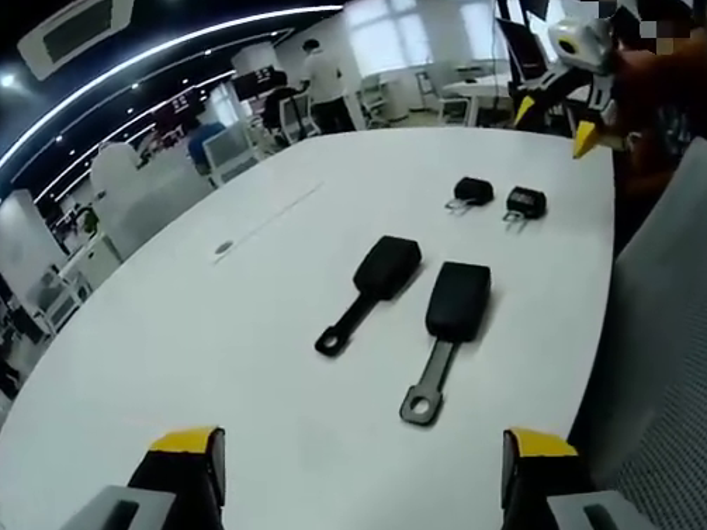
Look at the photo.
Tell me how far into the scene pixel (273,487) sits, measured from the camera.
Options: 28 cm | 18 cm
18 cm
Which one is less deep in the scene, pixel (350,287) or pixel (165,179)?
Options: pixel (165,179) | pixel (350,287)
pixel (350,287)
How far is pixel (339,428) from me, looking through this camera?
Options: 21 cm | 12 cm
21 cm
Tell me if pixel (492,134) is farther away than pixel (314,291).
Options: No | Yes
Yes
So how far away from us is pixel (370,49) in this picture?
Options: 234 cm | 613 cm | 379 cm
379 cm
How far apart, point to point, are pixel (339,428) and pixel (165,179)?
Options: 116 cm | 72 cm | 44 cm | 27 cm
116 cm
